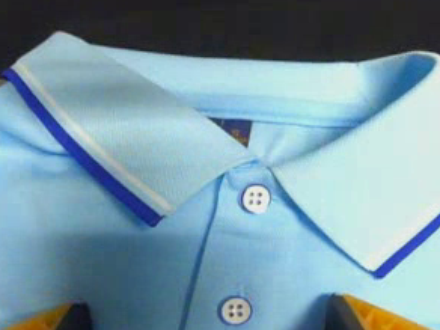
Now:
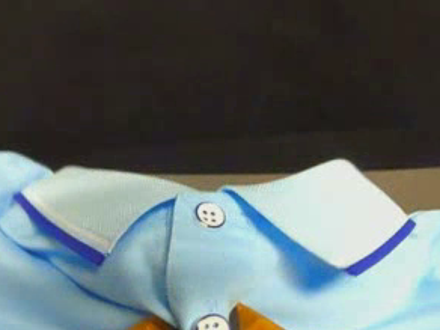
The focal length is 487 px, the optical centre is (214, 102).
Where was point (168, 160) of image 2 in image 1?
[178, 29]
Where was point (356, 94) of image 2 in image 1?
out of view
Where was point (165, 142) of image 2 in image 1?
[175, 11]
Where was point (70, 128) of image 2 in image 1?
out of view
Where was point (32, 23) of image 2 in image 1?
out of view
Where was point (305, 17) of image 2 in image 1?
out of view
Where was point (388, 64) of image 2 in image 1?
out of view
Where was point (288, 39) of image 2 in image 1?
out of view
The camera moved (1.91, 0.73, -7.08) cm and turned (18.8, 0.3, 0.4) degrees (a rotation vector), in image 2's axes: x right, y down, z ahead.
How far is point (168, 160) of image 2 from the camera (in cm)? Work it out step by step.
Same point in image 1: (178, 29)
Lens distortion: too large to triangulate
Depth ≈ 81.6 cm
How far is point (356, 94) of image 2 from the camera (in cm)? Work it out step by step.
Same point in image 1: out of view, so can't triangulate
Depth ≈ 75.5 cm
